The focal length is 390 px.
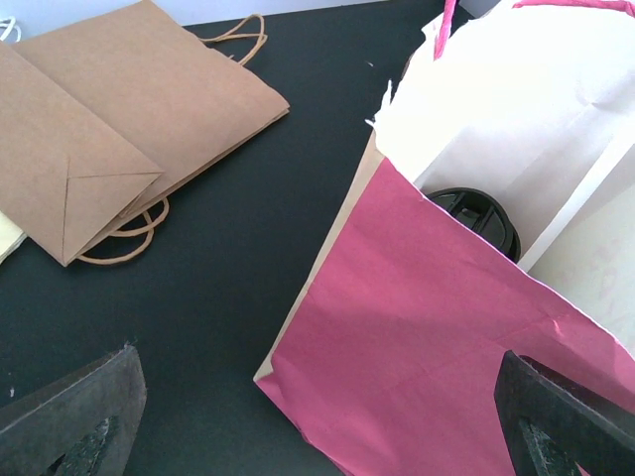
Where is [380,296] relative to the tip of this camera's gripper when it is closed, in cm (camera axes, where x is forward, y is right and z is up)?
(2.7, 1.9, 1.6)

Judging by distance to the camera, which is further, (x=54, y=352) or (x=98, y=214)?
(x=98, y=214)

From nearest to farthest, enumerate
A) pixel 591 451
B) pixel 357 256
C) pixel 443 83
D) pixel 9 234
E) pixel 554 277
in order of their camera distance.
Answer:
pixel 591 451 → pixel 357 256 → pixel 443 83 → pixel 554 277 → pixel 9 234

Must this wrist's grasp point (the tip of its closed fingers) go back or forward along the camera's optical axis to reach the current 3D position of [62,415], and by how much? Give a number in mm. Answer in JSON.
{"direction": "back", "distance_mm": 29}

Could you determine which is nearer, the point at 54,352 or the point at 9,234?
the point at 54,352

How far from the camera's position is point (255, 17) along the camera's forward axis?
0.597m

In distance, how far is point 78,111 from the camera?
0.364 metres

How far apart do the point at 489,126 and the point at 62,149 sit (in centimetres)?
36.3

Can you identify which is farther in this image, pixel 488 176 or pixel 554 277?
pixel 488 176

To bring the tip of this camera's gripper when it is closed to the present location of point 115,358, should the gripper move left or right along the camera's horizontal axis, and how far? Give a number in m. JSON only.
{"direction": "left", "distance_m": 0.045}

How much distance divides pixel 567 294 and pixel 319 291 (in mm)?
180

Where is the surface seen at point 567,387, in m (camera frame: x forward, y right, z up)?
(0.073, 0.047, -0.028)

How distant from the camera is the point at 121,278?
1.104 ft

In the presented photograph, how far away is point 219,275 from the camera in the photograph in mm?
357

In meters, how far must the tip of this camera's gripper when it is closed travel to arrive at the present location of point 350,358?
0.072

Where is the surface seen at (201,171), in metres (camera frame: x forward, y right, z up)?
(0.405, -0.121, 0.073)

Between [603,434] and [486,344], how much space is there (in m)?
0.046

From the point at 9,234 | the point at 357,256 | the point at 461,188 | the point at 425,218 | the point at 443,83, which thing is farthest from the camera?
the point at 9,234

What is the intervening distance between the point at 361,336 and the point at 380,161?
0.080 meters

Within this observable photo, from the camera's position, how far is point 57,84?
1.221 feet

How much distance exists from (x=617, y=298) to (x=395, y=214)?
171 mm

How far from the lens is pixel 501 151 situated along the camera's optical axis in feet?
0.902

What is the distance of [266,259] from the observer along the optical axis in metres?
0.375

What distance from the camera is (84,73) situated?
0.422 meters

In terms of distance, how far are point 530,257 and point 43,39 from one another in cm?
53.7

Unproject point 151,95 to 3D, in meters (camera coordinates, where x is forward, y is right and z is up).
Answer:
(0.428, -0.186, 0.161)

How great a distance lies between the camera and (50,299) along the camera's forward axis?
1.034 feet
